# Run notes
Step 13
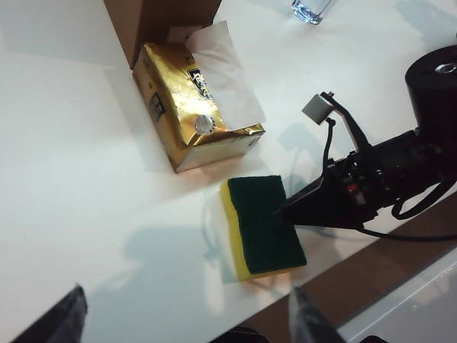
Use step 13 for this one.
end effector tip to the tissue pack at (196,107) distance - 27.6 centimetres
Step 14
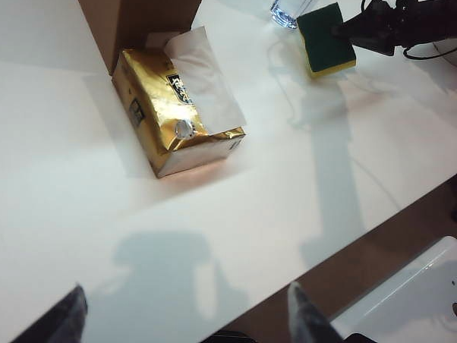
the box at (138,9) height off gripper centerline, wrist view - 4.5 centimetres up
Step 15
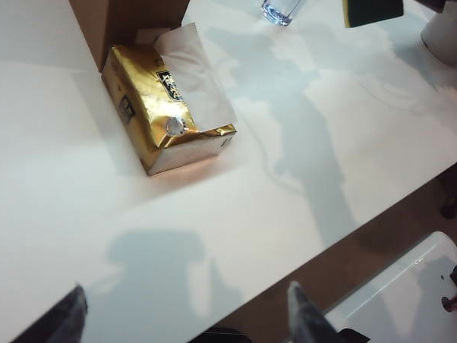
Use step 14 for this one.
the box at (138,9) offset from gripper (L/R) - 7.6 centimetres left
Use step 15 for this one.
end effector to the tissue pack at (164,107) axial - 27.1 centimetres
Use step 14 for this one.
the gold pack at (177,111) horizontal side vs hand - left
